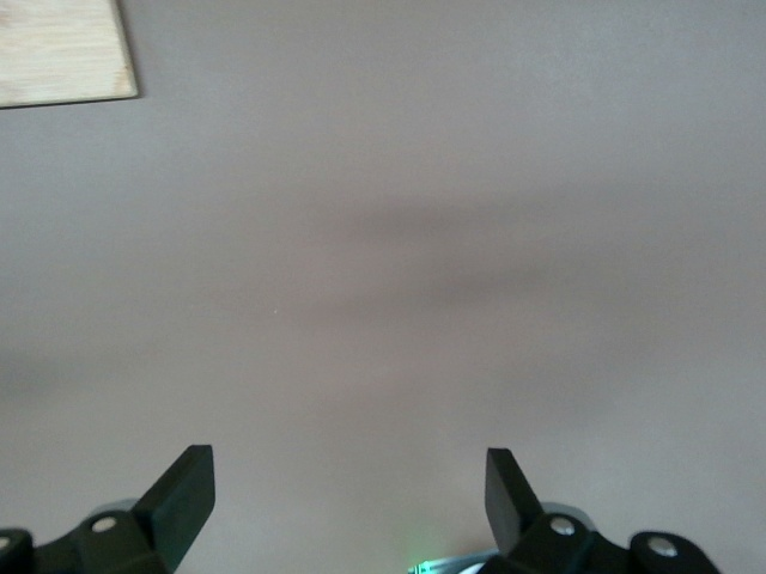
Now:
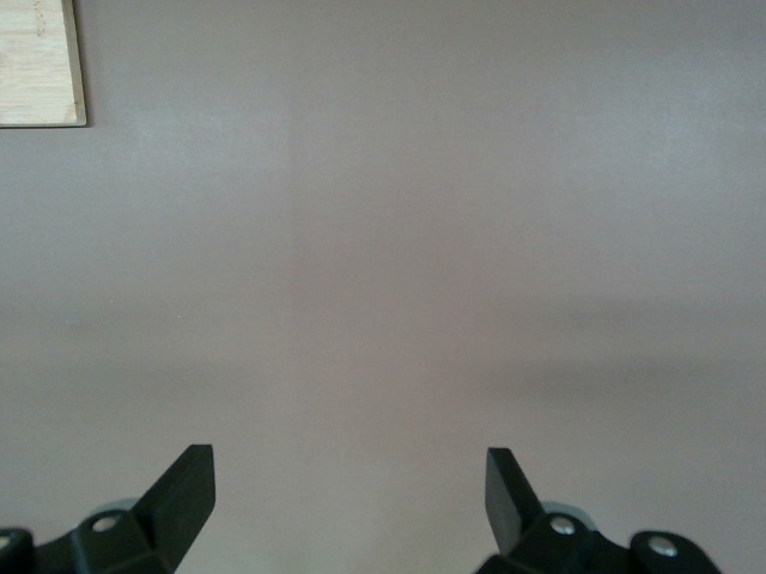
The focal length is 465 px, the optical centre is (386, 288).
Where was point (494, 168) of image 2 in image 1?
[601, 113]
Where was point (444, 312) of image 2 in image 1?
[553, 266]
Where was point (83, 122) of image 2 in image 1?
[135, 92]
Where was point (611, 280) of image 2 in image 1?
[698, 215]
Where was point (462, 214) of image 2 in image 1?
[570, 165]
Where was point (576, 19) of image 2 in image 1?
out of view
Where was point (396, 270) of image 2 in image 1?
[508, 230]
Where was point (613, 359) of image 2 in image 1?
[696, 288]
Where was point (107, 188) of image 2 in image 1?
[175, 172]
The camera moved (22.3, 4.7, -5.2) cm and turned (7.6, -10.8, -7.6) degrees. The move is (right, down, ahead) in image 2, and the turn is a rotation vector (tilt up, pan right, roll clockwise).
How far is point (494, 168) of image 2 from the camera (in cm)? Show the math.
Match in image 1: (601, 113)
Lens distortion: small
Without the rotation = (601, 113) rotated by (-7.6, 10.8, 7.6) degrees = (728, 202)
Disparity in x = 728 - 494 = 234 px
Pixels from centre = 728 - 386 = 342 px
Depth = (focal length · move right - pixels from centre · move ahead) / disparity = (465 · 22.3 - 342 · (-5.2)) / 234 = (10369.5 - (-1778.4)) / 234 = 12147.9 / 234 = 51.9 cm
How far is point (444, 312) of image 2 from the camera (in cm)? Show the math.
Match in image 1: (553, 266)
Lens distortion: small
Without the rotation = (553, 266) rotated by (-7.6, 10.8, 7.6) degrees = (659, 359)
Disparity in x = 659 - 444 = 215 px
Pixels from centre = 659 - 386 = 273 px
Depth = (focal length · move right - pixels from centre · move ahead) / disparity = (465 · 22.3 - 273 · (-5.2)) / 215 = (10369.5 - (-1419.6)) / 215 = 11789.1 / 215 = 54.8 cm
